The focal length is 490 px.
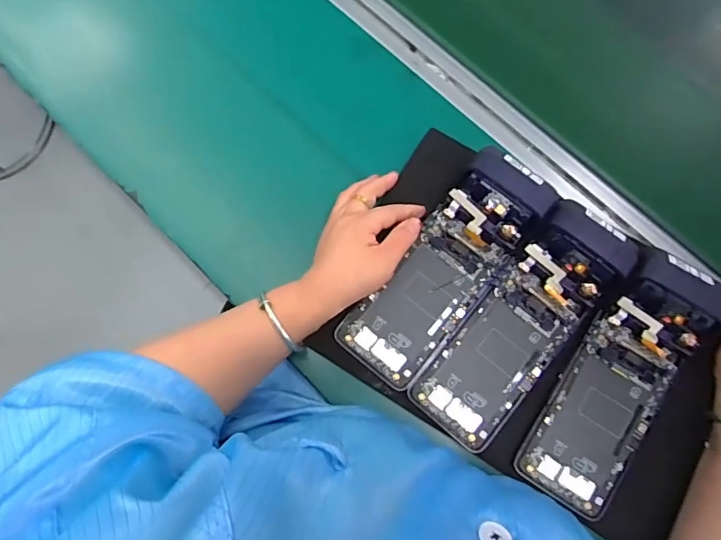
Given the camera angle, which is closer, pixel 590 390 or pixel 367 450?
pixel 367 450

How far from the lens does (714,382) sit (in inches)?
16.46

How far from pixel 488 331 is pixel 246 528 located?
0.289 metres

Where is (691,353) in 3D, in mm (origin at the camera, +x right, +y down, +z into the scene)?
(275, 69, 417)

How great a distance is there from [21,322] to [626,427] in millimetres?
1216

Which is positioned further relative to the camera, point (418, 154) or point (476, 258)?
point (418, 154)

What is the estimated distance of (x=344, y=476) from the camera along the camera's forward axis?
0.264 m

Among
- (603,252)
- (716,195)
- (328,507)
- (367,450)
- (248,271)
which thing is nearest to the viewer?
(328,507)

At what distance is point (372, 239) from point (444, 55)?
249 millimetres

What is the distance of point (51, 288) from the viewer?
1.108 m

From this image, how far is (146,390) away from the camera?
327 mm

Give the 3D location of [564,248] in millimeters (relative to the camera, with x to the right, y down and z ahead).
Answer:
(175, -19, 427)

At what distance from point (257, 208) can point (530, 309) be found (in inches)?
10.87

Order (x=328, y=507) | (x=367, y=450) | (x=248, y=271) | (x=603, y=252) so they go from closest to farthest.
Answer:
(x=328, y=507)
(x=367, y=450)
(x=603, y=252)
(x=248, y=271)

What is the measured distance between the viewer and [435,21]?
1.990 feet

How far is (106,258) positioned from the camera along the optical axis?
114.3 cm

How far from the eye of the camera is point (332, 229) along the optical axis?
0.418 metres

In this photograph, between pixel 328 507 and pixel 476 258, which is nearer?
pixel 328 507

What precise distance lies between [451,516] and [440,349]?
167mm

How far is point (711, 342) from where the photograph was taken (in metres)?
0.412

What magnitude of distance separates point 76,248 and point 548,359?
1090mm

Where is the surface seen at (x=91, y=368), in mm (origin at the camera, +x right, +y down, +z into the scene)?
(-179, 66, 317)

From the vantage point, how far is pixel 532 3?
568mm
